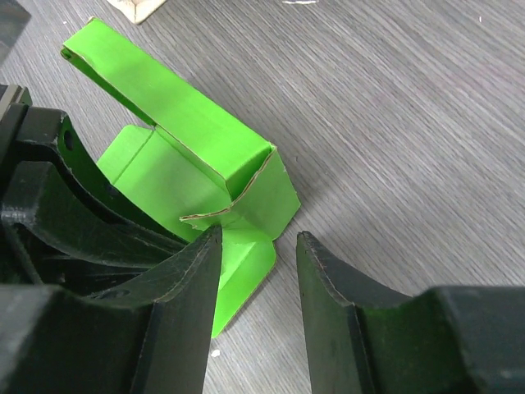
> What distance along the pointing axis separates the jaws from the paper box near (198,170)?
Estimated 73 mm.
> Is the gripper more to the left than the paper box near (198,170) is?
no
